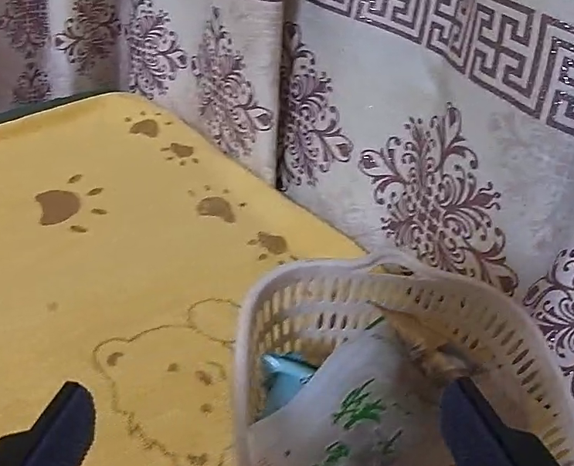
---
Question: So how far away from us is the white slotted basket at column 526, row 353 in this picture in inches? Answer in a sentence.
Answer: From where the picture was taken, the white slotted basket at column 526, row 353 is about 9.1 in away.

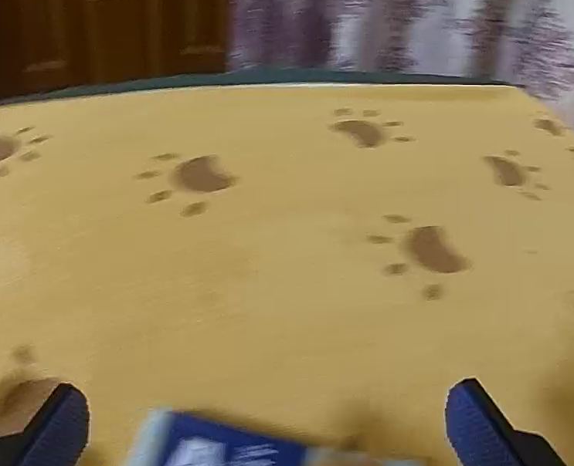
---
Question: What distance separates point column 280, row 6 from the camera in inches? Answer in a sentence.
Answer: Point column 280, row 6 is at a depth of 31.9 in.

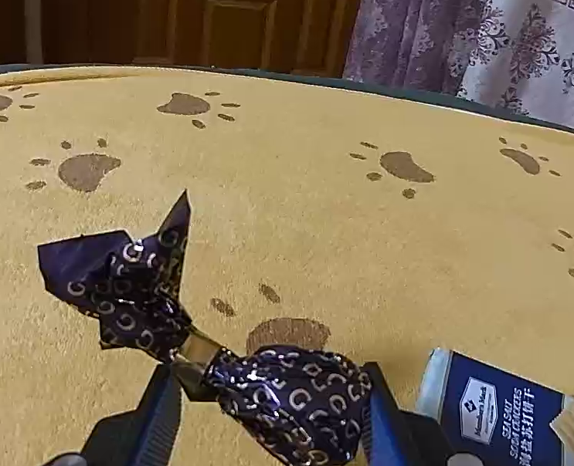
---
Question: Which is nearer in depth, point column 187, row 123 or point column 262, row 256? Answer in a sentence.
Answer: Looking at point column 187, row 123 and point column 262, row 256, the camera sits closer to point column 262, row 256.

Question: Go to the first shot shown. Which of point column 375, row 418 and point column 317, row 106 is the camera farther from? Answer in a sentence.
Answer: Between point column 375, row 418 and point column 317, row 106, the more distant from the lens is point column 317, row 106.

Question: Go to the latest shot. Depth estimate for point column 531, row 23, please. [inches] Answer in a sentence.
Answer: In camera coordinates, point column 531, row 23 has a depth of 25.7 in.

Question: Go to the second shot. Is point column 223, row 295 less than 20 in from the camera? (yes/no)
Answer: Yes.

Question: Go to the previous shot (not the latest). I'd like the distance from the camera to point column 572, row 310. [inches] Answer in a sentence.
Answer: Point column 572, row 310 has a depth from the camera of 10.6 in.

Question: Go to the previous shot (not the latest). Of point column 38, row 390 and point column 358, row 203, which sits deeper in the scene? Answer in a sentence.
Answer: Of point column 38, row 390 and point column 358, row 203, the one farther from the camera is point column 358, row 203.

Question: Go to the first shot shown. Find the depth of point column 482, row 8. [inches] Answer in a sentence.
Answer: The camera sees point column 482, row 8 at a depth of 8.2 in.

